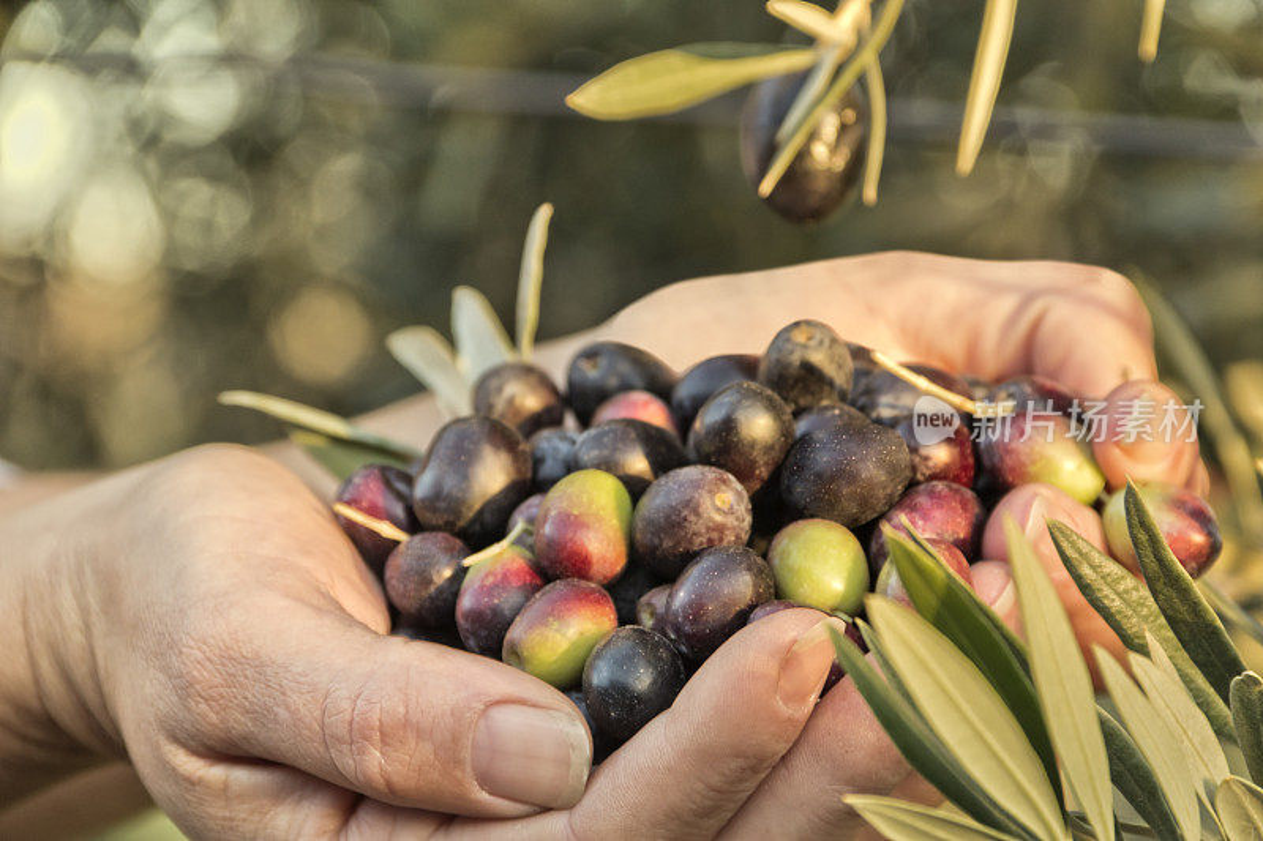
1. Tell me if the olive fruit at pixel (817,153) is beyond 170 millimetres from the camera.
Yes
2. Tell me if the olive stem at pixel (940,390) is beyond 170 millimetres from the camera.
Yes
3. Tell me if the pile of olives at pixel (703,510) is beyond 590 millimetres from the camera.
No
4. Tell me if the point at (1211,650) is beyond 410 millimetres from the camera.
No
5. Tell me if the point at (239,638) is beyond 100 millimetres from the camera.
Yes
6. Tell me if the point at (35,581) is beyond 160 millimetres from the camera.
Yes
